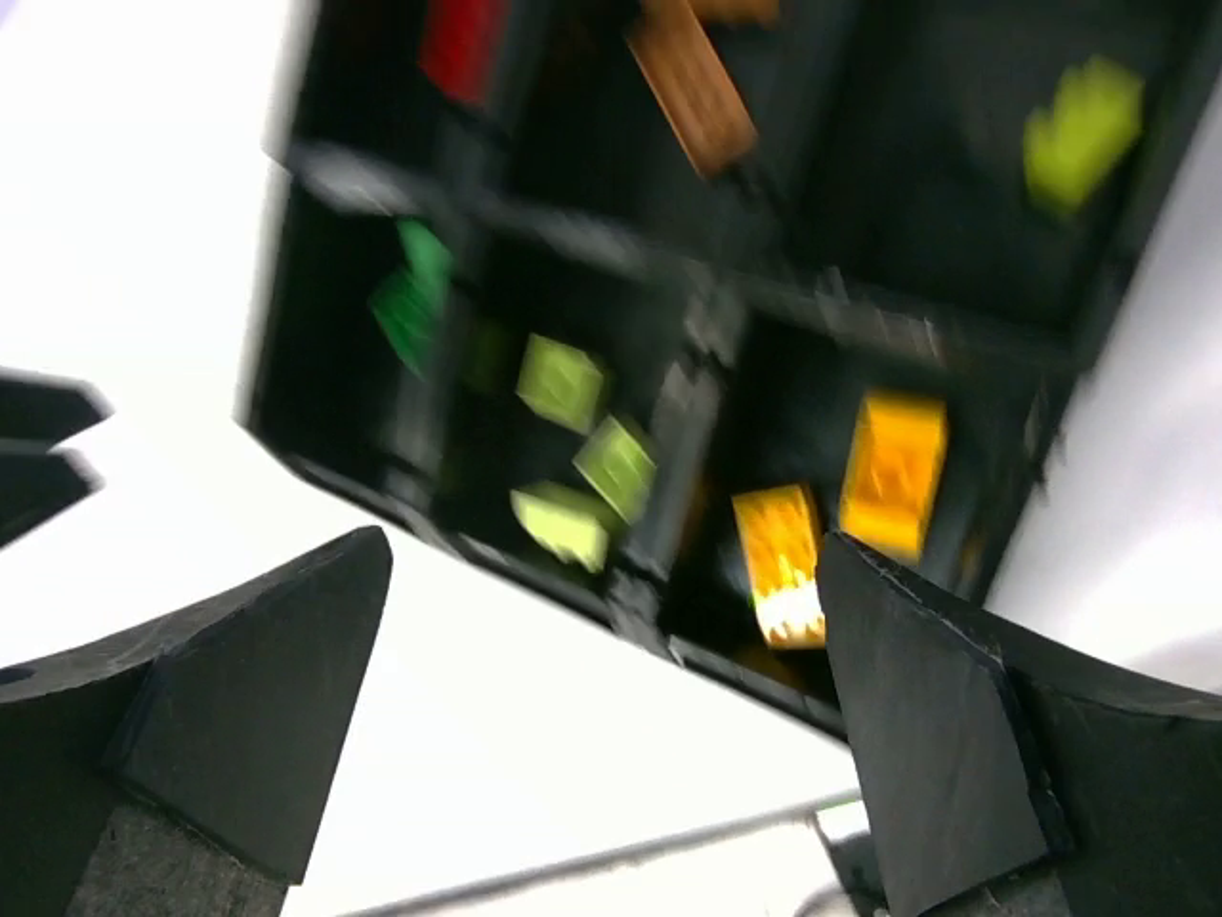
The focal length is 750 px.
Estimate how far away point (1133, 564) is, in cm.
28.9
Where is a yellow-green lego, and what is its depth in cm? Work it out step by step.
Pixel: (1075, 142)
Edges: (1052, 109), (1117, 163)
Span in the image = √((1117 - 1052)² + (163 - 109)²) = 85 px
Physical span ≈ 2.8 cm
Distance from the camera = focal length · physical span / span in the image = 750 · 2.8 / 85 = 24.7 cm
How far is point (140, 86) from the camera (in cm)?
49.8
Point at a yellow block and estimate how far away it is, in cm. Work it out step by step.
Pixel: (898, 457)
Edges: (850, 465), (936, 484)
Span in the image = √((936 - 850)² + (484 - 465)²) = 88 px
Physical span ≈ 3.4 cm
Distance from the camera = focal length · physical span / span in the image = 750 · 3.4 / 88 = 29.0 cm
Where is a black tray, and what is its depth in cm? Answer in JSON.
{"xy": [875, 249], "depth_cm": 31.2}
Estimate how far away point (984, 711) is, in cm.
7.9
